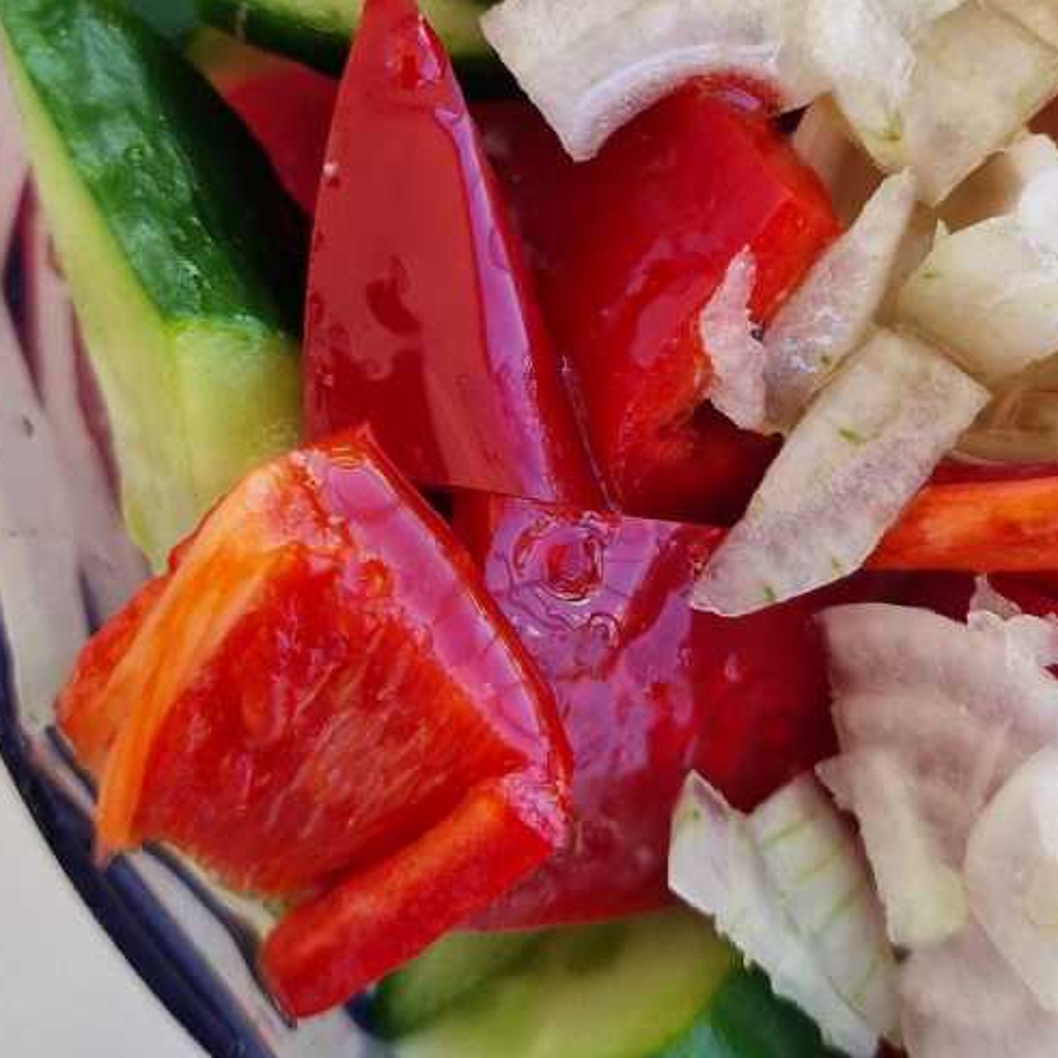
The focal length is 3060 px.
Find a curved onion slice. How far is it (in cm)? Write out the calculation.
Pixel: (787, 910)
Opposite edges: (684, 783), (893, 1035)
Size in pixels = sqrt((893 - 684)^2 + (1035 - 783)^2) = 327 px
Actual size ≈ 2.3 cm
Depth = focal length * actual size / size in pixels = 3060 * 2.3 / 327 = 21.5 cm
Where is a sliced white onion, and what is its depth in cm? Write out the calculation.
Pixel: (841, 475)
Opposite edges: (720, 613), (942, 356)
Size in pixels = sqrt((942 - 720)^2 + (613 - 356)^2) = 340 px
Actual size ≈ 2.3 cm
Depth = focal length * actual size / size in pixels = 3060 * 2.3 / 340 = 20.7 cm
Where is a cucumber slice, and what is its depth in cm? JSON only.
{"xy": [158, 246], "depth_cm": 21.0}
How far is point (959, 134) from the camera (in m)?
0.215
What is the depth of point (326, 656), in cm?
20.2
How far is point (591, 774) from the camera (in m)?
0.212
